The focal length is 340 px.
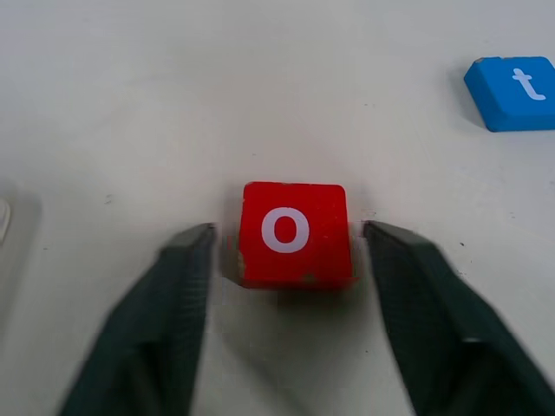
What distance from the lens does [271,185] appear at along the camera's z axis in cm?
10.9

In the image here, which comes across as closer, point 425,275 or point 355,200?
point 425,275

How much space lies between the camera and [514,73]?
0.132 metres

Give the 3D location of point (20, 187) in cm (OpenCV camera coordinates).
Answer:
(-8.4, -0.7, 11.2)

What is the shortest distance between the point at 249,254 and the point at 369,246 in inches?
1.44

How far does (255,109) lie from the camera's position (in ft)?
0.432

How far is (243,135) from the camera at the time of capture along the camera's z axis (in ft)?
0.412

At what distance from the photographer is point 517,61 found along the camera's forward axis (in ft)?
0.442

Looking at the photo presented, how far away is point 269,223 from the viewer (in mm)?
100

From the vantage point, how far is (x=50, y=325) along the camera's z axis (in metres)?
0.093

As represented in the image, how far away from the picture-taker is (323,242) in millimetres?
97

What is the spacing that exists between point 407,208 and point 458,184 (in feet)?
0.077

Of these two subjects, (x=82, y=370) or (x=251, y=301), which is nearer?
(x=82, y=370)

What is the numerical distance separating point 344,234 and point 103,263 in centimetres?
7.2

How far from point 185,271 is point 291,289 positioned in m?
0.037

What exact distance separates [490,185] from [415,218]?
0.034 m

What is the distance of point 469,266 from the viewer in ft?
0.347

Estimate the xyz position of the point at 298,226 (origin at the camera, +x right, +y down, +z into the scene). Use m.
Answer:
(0.007, 0.005, 0.099)

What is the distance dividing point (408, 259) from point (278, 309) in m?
0.040

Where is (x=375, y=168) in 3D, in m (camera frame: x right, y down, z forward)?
(0.036, -0.014, 0.121)
